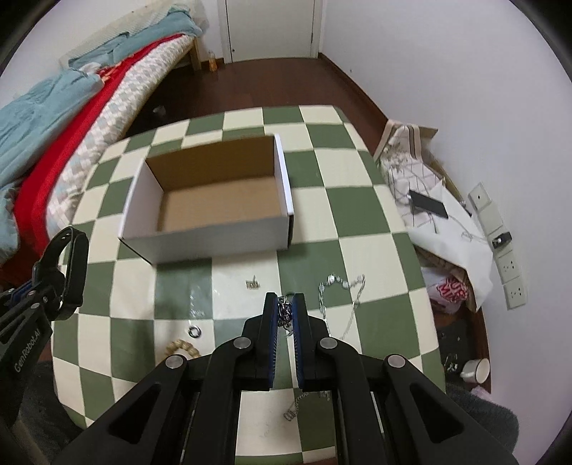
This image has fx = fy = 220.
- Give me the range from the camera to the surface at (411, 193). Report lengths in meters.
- about 0.591 m
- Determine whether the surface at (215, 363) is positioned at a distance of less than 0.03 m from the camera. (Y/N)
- N
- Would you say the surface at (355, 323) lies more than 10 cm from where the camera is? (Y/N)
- Y
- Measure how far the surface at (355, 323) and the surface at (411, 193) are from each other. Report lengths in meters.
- about 0.547 m
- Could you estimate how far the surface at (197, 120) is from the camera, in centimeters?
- about 37.2 cm
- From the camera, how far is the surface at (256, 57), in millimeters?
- about 1579 mm
